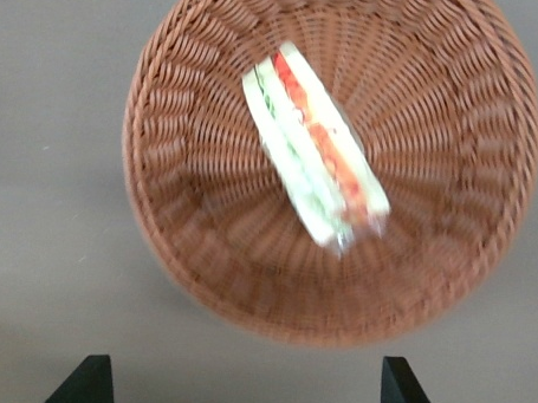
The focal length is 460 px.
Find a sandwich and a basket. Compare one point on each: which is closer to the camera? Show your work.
Sandwich: at (316, 143), depth ≈ 27.6 cm
Basket: at (198, 105), depth ≈ 35.7 cm
Compare the depths: 27.6 < 35.7
Closer to the camera: sandwich
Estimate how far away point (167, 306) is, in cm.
41.5
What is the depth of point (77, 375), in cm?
13.1
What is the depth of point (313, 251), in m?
0.384
